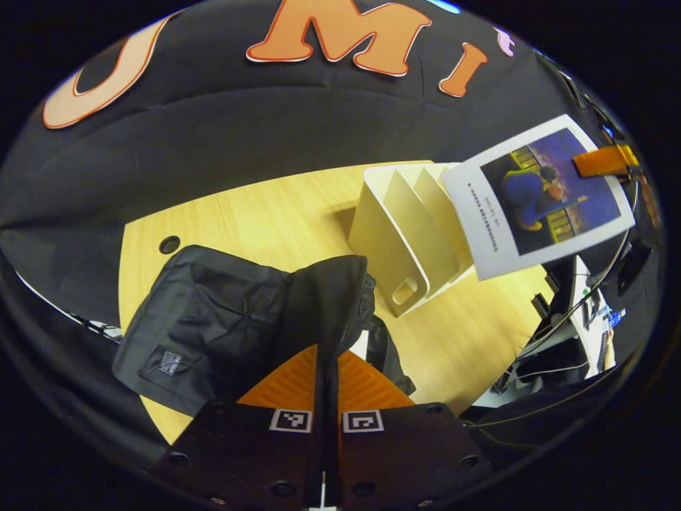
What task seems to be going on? Handling or opening a black bag
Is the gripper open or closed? Closed, pinching black fabric
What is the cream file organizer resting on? The cream file organizer is on the light wooden table.
The black schoolbag at (237, 319) or point (183, 232): which one is farther away from the camera? Of the black schoolbag at (237, 319) and point (183, 232), the more distant from the viewpoint is point (183, 232).
